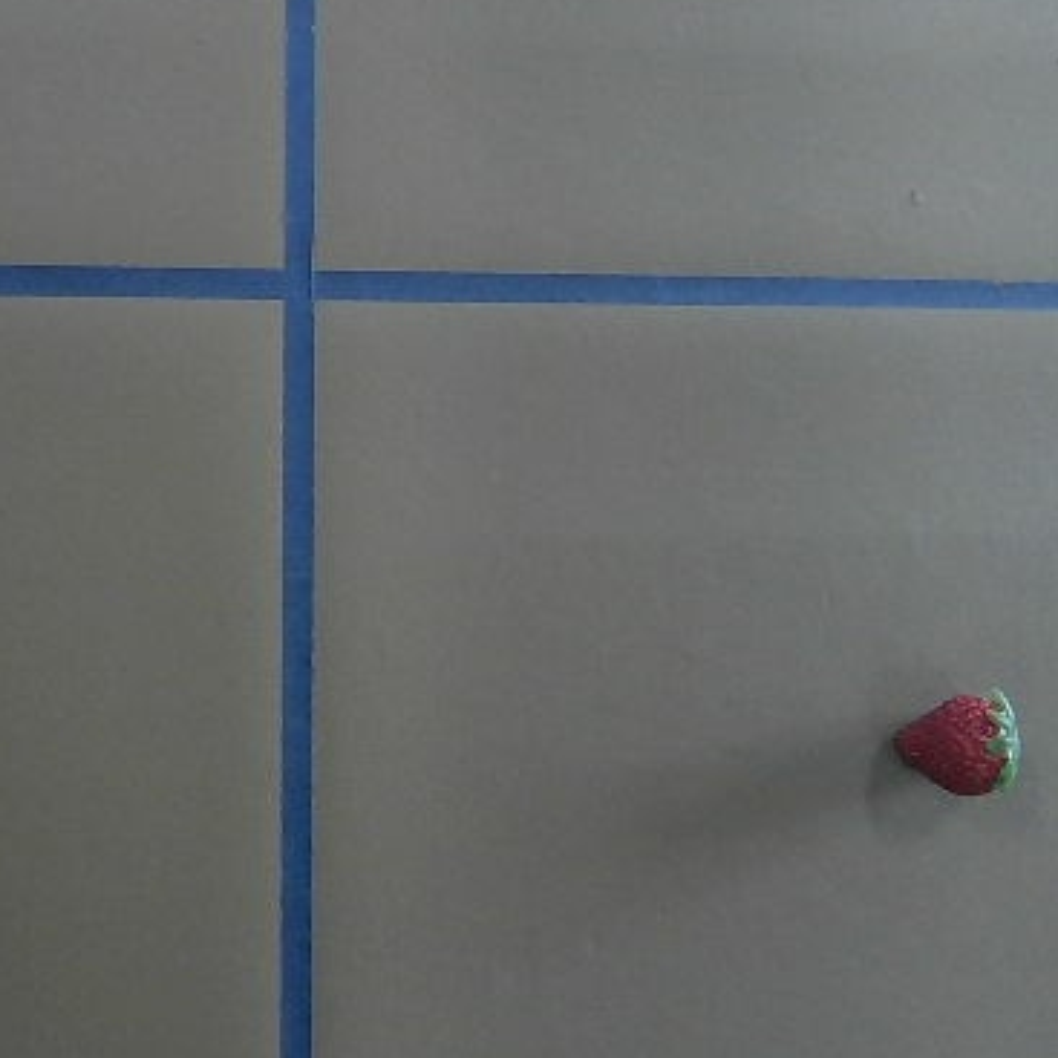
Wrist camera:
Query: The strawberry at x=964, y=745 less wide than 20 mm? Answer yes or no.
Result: no
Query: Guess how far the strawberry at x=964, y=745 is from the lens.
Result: 415 mm
